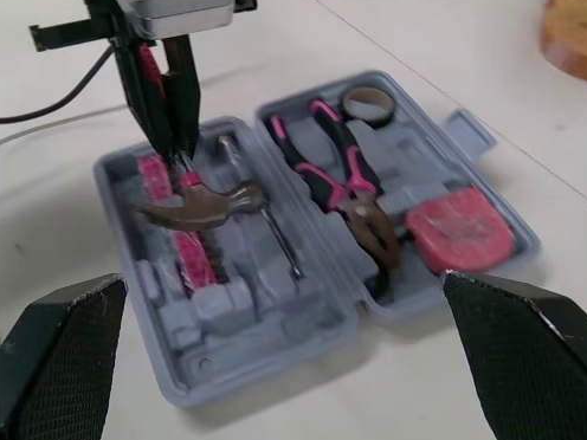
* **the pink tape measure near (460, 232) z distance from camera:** 29 centimeters
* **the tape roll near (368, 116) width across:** 4 centimeters
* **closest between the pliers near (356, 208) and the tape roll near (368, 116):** the pliers
